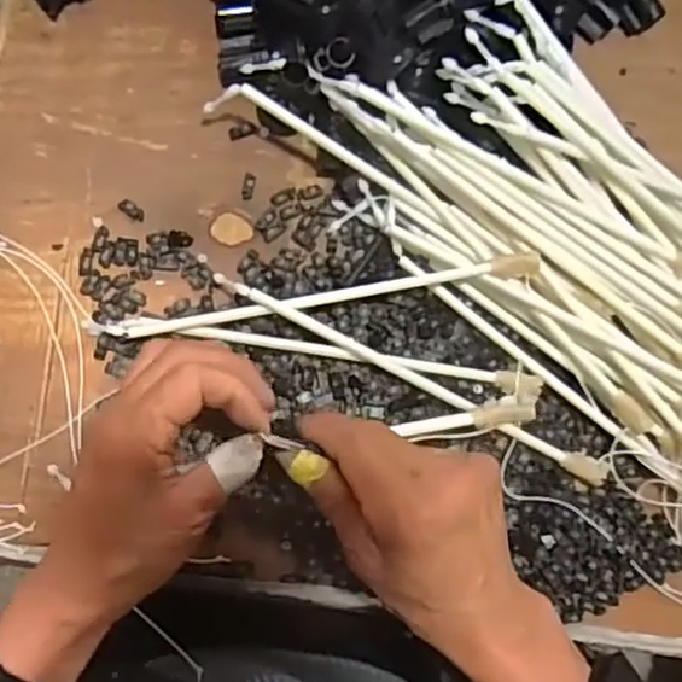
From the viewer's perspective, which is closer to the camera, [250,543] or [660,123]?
[250,543]

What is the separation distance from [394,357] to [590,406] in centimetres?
11.6

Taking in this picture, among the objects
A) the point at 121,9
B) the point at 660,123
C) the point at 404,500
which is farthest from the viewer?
the point at 660,123

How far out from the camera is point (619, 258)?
443 millimetres

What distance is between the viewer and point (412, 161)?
43.3 centimetres

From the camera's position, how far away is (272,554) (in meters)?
0.41

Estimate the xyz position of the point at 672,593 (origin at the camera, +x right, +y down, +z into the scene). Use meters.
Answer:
(0.188, 0.144, 0.445)

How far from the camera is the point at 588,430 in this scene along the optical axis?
0.45 meters

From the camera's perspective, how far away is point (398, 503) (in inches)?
11.88

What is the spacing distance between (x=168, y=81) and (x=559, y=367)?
0.28m

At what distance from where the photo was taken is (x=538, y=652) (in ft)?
1.07

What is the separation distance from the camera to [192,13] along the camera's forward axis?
1.535 ft

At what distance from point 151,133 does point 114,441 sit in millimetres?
214

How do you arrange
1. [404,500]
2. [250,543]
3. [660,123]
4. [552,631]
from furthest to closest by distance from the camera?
[660,123], [250,543], [552,631], [404,500]

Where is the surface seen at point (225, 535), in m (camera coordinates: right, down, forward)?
(-0.062, 0.104, 0.409)

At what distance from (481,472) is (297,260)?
182 millimetres

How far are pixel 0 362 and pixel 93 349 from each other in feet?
0.16

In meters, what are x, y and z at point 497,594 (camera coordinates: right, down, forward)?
(0.066, 0.107, 0.327)

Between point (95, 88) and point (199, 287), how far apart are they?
12.9 cm

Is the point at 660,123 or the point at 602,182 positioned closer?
the point at 602,182

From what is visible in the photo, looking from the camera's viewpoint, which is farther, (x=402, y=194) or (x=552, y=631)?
(x=402, y=194)

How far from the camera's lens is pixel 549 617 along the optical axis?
33.8 cm

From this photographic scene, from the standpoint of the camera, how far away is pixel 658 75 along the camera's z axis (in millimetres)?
517
